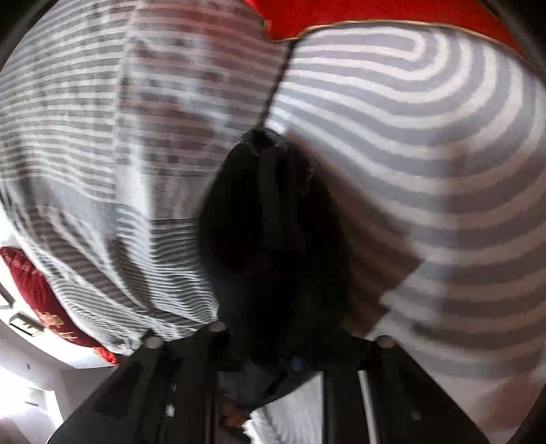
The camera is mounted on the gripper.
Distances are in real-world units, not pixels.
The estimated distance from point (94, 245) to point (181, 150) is 227 mm.
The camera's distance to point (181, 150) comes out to 182 mm.
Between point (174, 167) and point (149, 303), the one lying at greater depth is point (149, 303).
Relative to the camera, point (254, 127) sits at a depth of 195 mm.
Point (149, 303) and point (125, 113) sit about 371 mm from each other.
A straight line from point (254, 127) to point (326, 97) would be 90 mm long.
